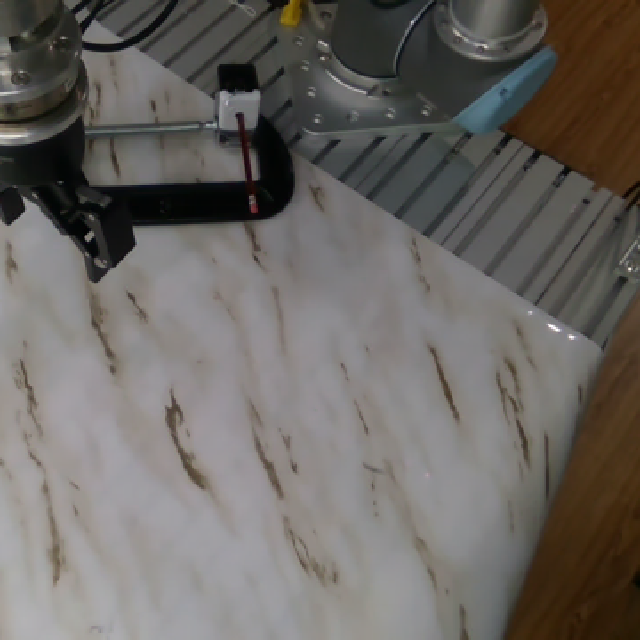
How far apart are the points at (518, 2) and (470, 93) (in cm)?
11.4
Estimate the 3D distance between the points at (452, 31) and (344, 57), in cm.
18.0
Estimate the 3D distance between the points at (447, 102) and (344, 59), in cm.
15.8
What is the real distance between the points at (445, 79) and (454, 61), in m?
0.029
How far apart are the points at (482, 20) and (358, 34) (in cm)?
18.2
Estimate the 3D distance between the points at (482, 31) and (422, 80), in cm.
10.8
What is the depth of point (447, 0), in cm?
83.4
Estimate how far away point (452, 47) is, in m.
0.846
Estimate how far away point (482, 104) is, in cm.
86.8
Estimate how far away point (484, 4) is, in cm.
78.7
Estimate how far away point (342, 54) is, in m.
0.997
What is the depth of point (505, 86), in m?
0.850
